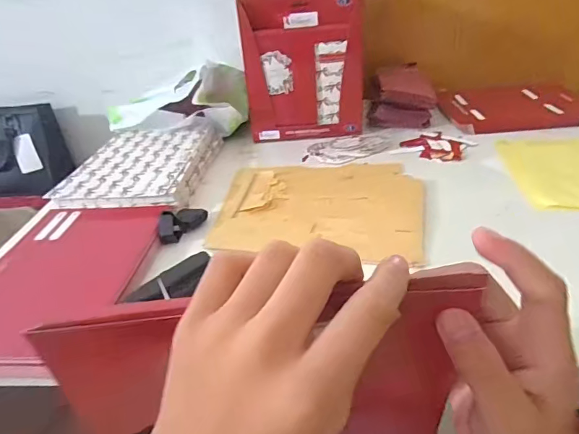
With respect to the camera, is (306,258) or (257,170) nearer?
(306,258)

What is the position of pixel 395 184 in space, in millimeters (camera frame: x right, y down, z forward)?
(147, -46, 615)

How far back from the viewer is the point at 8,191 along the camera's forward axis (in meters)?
1.027

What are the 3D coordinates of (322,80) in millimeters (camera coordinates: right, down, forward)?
(57, -237, 758)

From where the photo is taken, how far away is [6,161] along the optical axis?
3.312 ft

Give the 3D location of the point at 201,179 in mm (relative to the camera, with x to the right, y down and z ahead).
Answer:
(-142, -61, 704)

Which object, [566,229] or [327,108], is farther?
[327,108]

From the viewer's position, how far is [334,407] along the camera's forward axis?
0.144m

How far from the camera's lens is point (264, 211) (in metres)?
0.588

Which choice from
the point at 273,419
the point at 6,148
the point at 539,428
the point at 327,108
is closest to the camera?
the point at 273,419

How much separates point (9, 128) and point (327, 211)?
0.829m

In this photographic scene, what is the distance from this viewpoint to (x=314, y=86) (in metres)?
0.765

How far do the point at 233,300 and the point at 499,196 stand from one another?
511 mm

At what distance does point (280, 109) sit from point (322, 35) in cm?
14.2

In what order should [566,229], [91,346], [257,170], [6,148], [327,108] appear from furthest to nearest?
1. [6,148]
2. [327,108]
3. [257,170]
4. [566,229]
5. [91,346]

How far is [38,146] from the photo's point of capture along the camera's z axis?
1.014 metres

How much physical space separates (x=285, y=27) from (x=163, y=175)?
0.318 meters

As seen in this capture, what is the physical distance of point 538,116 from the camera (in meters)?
0.849

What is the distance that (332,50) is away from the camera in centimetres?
72.9

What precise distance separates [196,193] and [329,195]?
0.206 m

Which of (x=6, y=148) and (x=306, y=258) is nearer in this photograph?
(x=306, y=258)

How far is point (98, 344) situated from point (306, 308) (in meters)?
0.124

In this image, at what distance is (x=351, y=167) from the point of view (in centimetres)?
67.5
